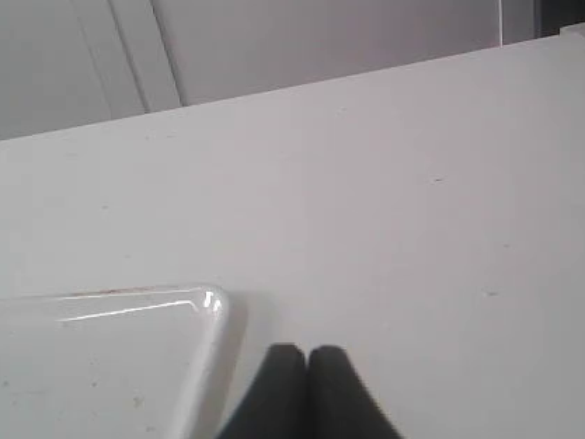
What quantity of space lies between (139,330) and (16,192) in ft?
0.963

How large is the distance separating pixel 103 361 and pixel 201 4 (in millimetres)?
814

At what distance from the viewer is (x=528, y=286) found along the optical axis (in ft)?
1.372

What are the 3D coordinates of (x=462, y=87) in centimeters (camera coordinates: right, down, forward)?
(17.1, -13.3, 69.6)

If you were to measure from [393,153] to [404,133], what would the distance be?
0.038 m

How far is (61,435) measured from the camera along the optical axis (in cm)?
38.1

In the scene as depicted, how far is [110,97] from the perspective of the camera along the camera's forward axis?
120.1cm

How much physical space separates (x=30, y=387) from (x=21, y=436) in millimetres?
39

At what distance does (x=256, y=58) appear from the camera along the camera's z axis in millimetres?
1166

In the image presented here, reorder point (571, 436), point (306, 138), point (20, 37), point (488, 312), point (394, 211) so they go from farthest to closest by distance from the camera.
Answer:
point (20, 37) → point (306, 138) → point (394, 211) → point (488, 312) → point (571, 436)

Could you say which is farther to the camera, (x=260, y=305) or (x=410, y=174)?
(x=410, y=174)

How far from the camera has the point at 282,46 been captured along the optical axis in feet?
3.788

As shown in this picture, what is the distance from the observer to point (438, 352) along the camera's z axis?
0.384 meters

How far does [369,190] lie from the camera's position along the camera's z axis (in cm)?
55.5

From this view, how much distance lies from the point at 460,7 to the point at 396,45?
119 millimetres

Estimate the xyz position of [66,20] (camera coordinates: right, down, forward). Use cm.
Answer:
(-36.6, -32.3, 112.7)

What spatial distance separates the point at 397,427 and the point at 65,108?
1019 mm

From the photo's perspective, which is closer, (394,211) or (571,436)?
(571,436)

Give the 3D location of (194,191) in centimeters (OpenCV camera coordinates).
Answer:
(-8.6, -2.5, 60.7)

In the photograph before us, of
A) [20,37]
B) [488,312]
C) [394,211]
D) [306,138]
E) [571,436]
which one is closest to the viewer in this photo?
[571,436]

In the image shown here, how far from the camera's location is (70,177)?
2.223 ft

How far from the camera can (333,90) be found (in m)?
0.751

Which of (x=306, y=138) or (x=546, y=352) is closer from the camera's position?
(x=546, y=352)
